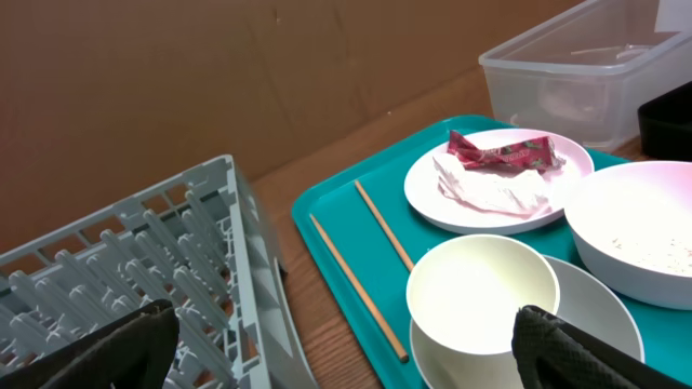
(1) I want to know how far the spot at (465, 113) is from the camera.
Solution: 22.1 in
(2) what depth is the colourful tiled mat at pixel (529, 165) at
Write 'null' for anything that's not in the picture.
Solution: null
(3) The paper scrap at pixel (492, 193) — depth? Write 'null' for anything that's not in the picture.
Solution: 14.1 in
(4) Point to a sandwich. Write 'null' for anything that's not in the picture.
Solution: null
